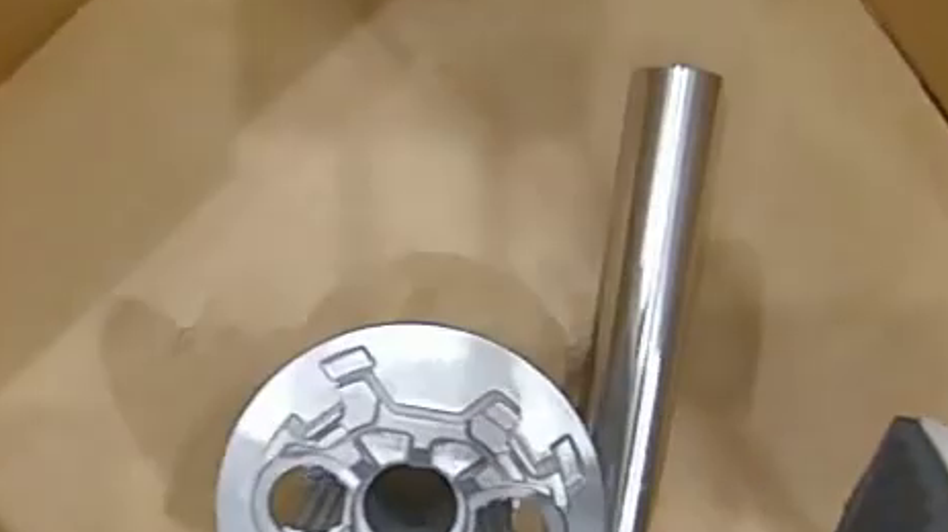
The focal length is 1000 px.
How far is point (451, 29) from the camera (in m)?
0.187
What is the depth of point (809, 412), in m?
0.195
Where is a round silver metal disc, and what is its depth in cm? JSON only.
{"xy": [406, 477], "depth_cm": 16.4}
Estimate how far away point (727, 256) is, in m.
0.191
